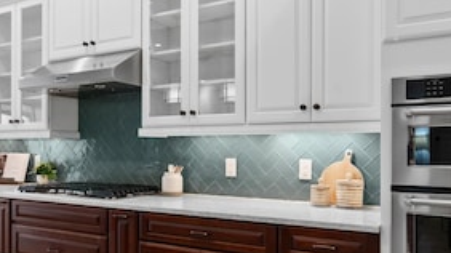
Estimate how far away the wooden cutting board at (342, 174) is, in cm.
263.8
